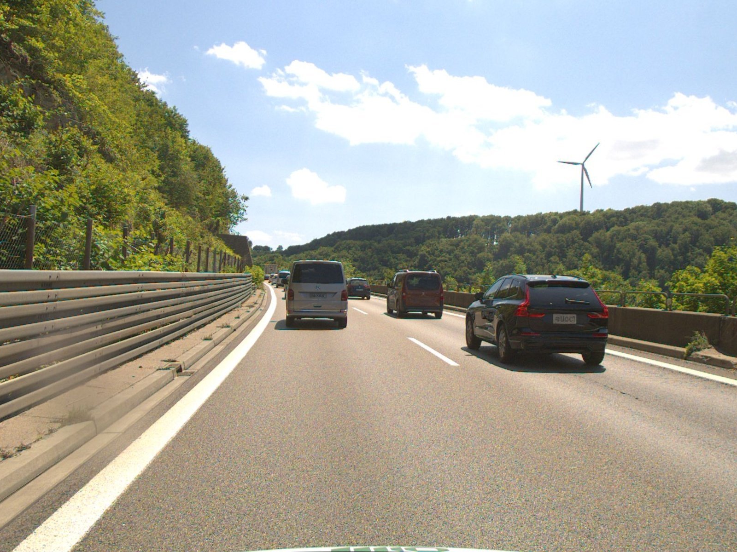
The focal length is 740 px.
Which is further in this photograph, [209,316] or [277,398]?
[209,316]

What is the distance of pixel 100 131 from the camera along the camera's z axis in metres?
25.1

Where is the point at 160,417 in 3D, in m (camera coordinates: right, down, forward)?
(-2.23, 1.45, 7.92)

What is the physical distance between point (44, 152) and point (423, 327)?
481 inches

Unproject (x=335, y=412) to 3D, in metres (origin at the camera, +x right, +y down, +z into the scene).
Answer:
(-0.38, 1.47, 8.35)

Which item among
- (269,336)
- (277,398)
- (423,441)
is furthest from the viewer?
(269,336)

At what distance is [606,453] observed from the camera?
659cm

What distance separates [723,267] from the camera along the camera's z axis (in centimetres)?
2589

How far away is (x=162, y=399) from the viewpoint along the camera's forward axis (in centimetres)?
911

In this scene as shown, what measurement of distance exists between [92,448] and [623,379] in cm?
846

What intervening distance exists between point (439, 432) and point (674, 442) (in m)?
2.25

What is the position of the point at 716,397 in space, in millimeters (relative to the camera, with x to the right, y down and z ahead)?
(4699, 1566, 10164)

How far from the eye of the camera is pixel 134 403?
8.54 m

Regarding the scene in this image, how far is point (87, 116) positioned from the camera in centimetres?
2759

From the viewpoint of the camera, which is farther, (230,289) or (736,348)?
(230,289)

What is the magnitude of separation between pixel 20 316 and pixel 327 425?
10.3 feet

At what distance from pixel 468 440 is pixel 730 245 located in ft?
71.7

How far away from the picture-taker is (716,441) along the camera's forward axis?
7.25 metres

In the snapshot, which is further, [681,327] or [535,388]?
[681,327]

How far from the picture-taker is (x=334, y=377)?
11305mm

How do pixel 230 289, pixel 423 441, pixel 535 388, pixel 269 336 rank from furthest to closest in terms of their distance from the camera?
pixel 230 289 > pixel 269 336 > pixel 535 388 > pixel 423 441

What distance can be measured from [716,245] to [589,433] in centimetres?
2154

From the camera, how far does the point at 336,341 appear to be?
1771 centimetres
